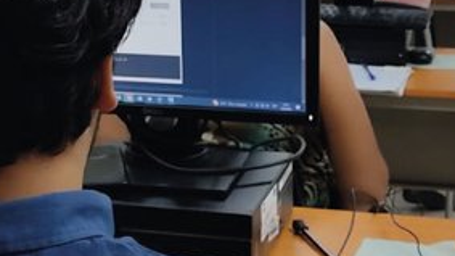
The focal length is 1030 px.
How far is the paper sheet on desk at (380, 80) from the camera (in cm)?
273.4
